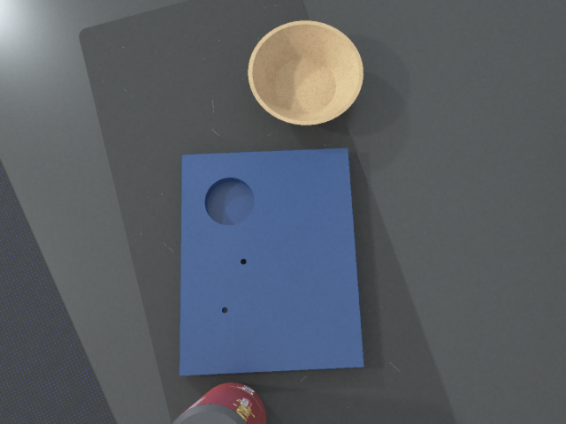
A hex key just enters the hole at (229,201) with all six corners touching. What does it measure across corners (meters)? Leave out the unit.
0.050
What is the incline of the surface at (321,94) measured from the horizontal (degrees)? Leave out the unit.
0
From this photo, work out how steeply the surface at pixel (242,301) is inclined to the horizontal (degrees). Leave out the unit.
0
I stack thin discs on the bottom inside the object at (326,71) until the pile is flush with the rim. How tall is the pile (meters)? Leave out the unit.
0.030
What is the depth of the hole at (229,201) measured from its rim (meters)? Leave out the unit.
0.013
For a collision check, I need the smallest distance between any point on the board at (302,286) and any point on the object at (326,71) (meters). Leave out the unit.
0.026
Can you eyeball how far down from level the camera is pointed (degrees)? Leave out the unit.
77
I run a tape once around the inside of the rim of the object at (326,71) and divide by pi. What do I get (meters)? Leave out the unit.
0.111
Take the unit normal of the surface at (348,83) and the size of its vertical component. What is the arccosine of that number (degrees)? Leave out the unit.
54
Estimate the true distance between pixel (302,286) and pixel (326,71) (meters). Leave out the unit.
0.238
